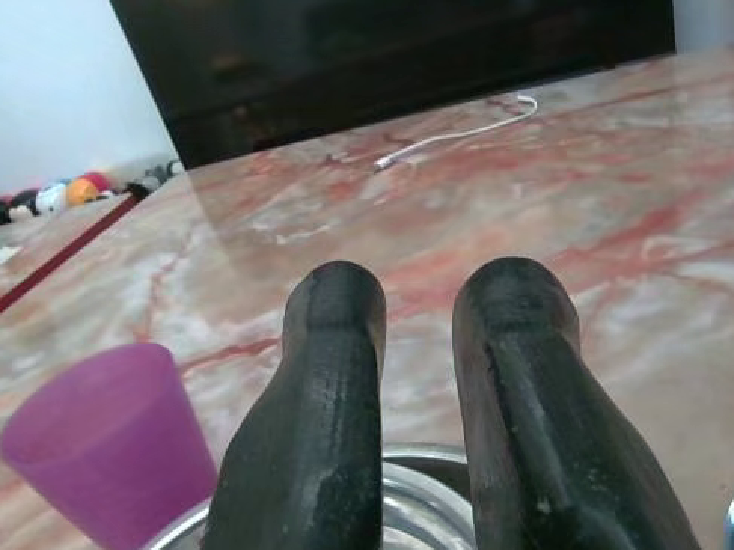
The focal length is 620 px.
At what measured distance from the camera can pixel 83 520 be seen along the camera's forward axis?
241mm

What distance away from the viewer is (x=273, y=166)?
0.819 m

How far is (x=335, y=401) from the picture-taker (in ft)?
0.236

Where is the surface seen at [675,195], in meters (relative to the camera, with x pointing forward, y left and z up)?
(0.431, -0.219, 0.057)

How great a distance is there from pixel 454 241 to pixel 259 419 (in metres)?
0.403

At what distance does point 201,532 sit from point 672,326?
0.242 meters

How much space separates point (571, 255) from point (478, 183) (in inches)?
7.01

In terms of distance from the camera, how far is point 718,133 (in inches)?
19.95

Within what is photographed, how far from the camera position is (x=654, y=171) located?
1.563 ft

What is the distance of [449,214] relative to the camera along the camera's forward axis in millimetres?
515

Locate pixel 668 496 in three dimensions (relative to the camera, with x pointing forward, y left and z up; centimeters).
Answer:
(6.6, -3.2, -2.4)

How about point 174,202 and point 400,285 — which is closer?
point 400,285

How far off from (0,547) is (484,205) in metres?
0.395

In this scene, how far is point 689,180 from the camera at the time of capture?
17.58 inches

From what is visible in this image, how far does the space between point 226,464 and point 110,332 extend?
479 mm

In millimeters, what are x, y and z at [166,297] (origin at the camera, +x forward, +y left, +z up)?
(538, 174, -20)

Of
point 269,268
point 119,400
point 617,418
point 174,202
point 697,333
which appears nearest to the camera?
point 617,418

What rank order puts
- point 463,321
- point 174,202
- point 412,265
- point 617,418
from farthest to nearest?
point 174,202 > point 412,265 > point 463,321 > point 617,418

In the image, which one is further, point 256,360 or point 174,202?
point 174,202

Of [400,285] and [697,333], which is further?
[400,285]

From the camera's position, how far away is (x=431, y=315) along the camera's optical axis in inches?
15.13

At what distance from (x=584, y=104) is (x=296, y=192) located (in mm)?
335

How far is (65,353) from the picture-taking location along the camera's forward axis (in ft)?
1.638
